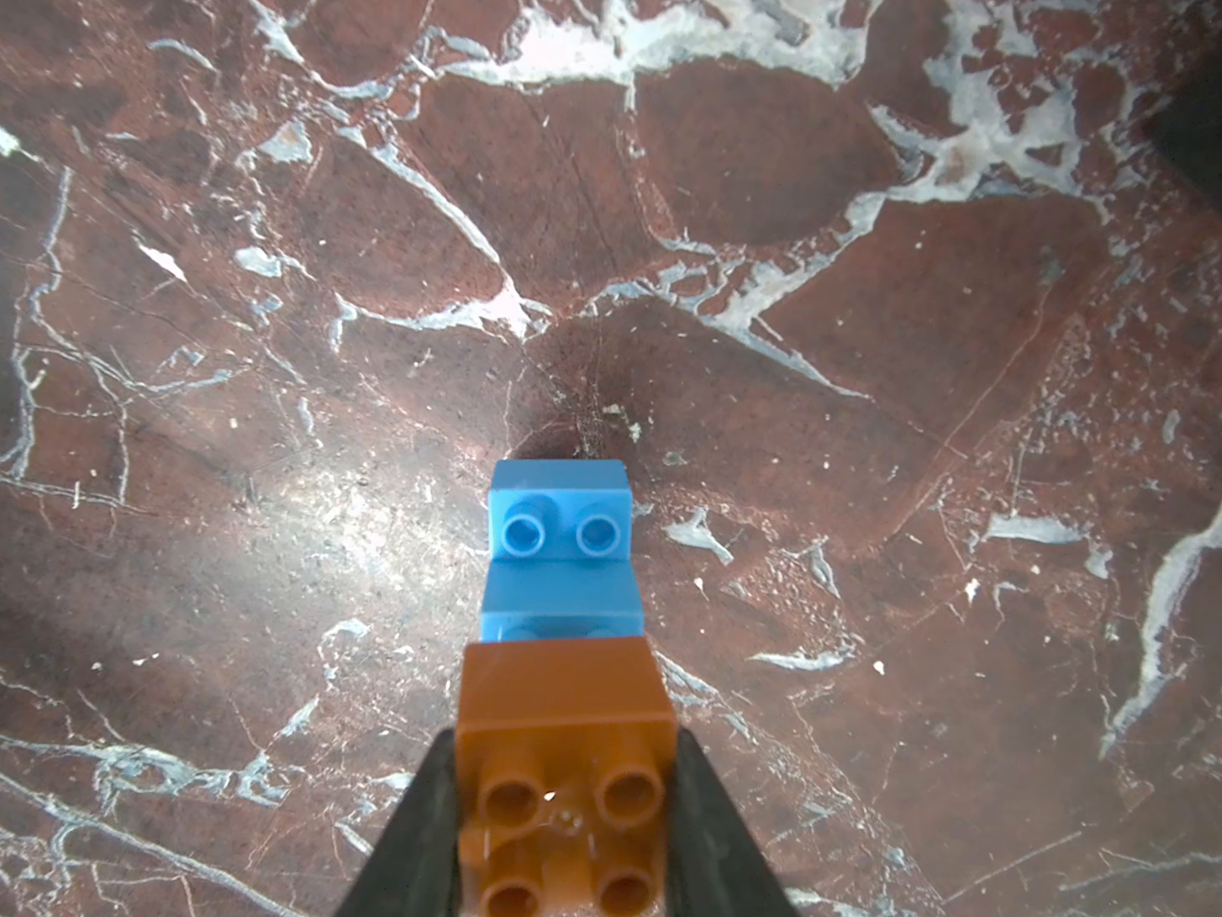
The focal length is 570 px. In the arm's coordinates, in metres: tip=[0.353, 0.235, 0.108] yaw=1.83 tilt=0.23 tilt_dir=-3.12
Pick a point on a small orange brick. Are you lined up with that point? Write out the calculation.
Small orange brick: at (566, 725)
Going straight down, the gripper lands at: (563, 756)
Error right in the picture: about 0.000 m
Error up in the picture: about 0.016 m
Picture right, in the arm's axes = (cos(yaw), sin(yaw)) = (cos(1.83), sin(1.83)) = (-0.256, 0.967)
Picture up, in the arm's axes = (-sin(yaw), cos(yaw)) = (-0.967, -0.256)
Move = error right * picture right + error up * picture up = 0.000 * (-0.256, 0.967) + 0.016 * (-0.967, -0.256) = (-0.015, -0.004) m
New position = tip + move = (0.353, 0.235) + (-0.015, -0.004) = (0.338, 0.231) m
Length of the move = sqrt((-0.015)^2 + (-0.004)^2) = 0.016 m
Lined up (within 0.02 m)? 0.016 < 0.02, so yes
